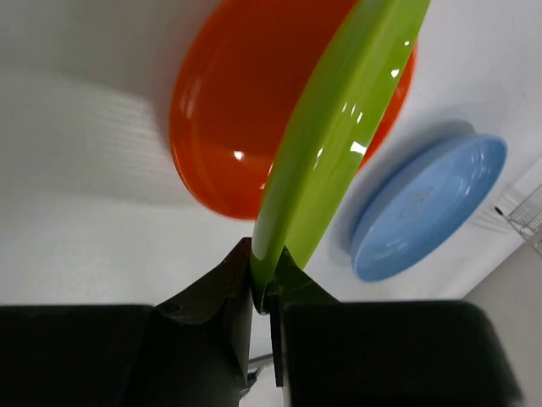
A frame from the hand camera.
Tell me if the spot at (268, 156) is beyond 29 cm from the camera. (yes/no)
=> No
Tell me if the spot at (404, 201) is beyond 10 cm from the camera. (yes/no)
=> Yes
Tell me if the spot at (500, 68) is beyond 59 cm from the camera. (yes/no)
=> No
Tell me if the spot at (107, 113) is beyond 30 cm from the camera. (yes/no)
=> No
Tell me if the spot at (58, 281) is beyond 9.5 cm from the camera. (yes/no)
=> Yes
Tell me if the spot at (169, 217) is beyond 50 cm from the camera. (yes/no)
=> No
